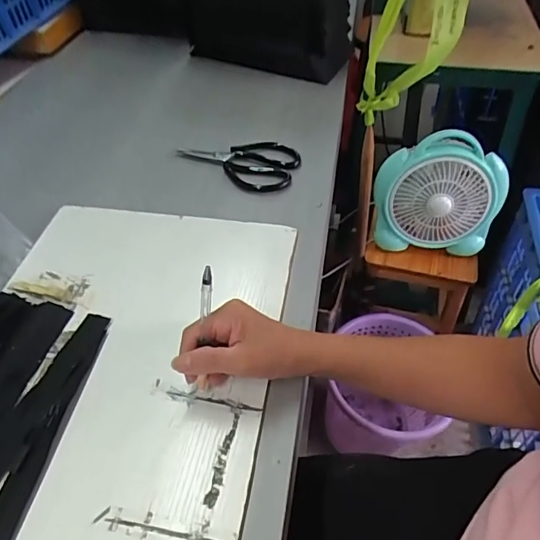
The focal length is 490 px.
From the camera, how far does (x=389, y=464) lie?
578 millimetres

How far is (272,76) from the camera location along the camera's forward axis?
90.4cm

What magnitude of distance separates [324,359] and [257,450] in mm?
99

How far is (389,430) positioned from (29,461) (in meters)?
0.658

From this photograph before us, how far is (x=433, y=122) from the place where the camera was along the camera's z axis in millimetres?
2167

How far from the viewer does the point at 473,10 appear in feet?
2.818

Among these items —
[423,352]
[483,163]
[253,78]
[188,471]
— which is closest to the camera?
[188,471]

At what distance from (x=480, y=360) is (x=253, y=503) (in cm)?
23.6

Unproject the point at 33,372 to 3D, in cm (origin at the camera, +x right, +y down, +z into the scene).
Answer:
(-23.2, 10.1, 47.7)

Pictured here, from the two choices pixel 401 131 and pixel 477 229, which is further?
pixel 401 131

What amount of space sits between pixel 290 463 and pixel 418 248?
2.191ft

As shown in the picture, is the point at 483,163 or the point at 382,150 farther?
the point at 382,150

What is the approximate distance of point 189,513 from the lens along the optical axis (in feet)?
1.268

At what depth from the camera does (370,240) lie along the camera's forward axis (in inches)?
39.69

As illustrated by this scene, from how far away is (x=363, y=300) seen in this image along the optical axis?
1.118 meters

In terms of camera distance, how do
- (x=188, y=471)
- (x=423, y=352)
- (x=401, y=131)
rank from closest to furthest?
1. (x=188, y=471)
2. (x=423, y=352)
3. (x=401, y=131)

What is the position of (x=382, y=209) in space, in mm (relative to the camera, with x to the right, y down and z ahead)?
(223, -120, 959)

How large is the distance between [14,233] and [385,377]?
0.456 meters

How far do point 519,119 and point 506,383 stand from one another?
694mm

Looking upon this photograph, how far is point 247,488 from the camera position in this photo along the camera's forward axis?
39.9cm

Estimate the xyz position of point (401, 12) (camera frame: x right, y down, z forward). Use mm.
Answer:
(246, -481, 904)

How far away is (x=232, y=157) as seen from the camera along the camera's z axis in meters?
0.713

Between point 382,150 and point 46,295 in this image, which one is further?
point 382,150
